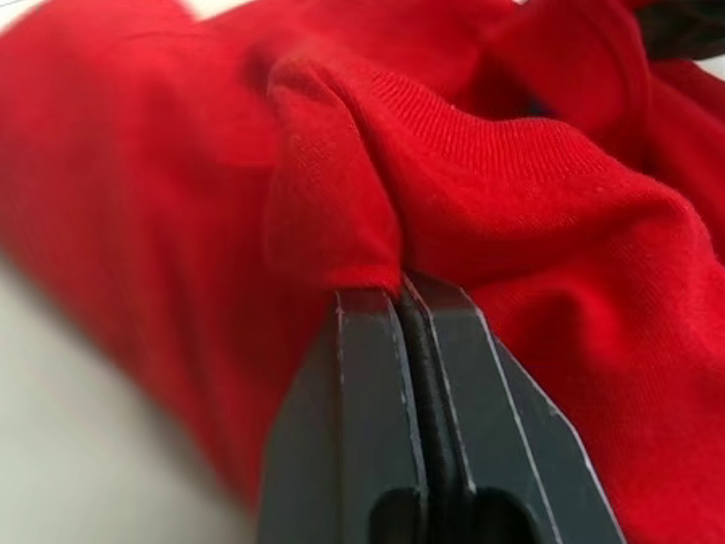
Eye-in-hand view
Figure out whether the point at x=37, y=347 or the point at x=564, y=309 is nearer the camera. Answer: The point at x=564, y=309 is the nearer one.
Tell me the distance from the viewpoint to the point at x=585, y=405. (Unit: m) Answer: About 0.094 m.
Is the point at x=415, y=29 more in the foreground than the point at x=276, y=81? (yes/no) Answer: No
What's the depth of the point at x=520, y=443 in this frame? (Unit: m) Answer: Maybe 0.064 m.
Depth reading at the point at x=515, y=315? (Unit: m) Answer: Roughly 0.101 m from the viewpoint.
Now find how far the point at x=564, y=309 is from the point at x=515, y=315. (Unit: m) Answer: I get 0.007 m.
